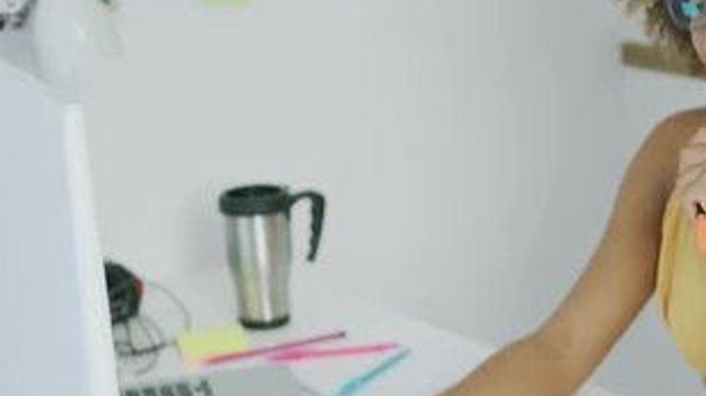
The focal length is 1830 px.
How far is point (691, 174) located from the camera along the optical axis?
5.87 feet

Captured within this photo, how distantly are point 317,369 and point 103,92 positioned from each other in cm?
49

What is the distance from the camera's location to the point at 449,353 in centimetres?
211

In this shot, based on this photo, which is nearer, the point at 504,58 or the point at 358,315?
the point at 358,315

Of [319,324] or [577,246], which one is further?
[577,246]

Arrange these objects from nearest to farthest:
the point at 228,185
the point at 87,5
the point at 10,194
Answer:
the point at 10,194, the point at 87,5, the point at 228,185

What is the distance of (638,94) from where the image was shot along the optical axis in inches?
110

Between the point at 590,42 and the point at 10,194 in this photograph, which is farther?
the point at 590,42

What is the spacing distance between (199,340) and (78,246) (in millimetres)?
1124

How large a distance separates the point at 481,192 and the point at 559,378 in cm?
81

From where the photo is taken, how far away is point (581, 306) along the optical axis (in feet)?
6.59

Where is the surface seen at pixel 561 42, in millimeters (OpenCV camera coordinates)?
(311, -233, 2740)

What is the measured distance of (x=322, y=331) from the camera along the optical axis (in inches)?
87.4

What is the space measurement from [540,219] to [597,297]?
2.54 feet

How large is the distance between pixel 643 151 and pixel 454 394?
390 millimetres

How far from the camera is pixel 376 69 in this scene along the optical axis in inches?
101

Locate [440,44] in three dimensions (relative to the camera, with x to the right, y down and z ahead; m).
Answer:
(0.12, -0.22, 2.61)

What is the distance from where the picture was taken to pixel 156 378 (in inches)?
81.7

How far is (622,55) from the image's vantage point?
110 inches

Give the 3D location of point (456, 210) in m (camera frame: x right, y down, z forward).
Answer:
(0.15, 0.02, 2.69)

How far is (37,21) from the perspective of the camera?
2063 mm

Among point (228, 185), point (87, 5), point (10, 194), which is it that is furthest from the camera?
point (228, 185)

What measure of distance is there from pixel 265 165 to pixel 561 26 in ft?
1.77
